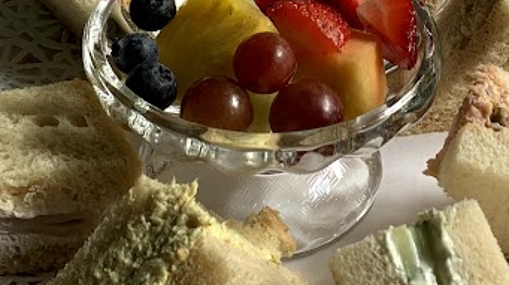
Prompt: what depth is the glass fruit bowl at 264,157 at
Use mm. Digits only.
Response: 418

